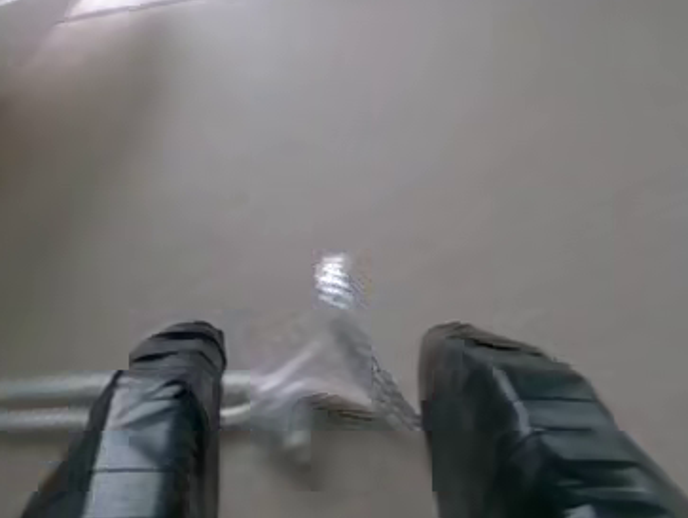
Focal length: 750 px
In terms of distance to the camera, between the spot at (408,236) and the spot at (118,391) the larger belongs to the spot at (408,236).
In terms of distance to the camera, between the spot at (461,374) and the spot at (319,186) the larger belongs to the spot at (319,186).
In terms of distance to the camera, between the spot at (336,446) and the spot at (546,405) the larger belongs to the spot at (336,446).
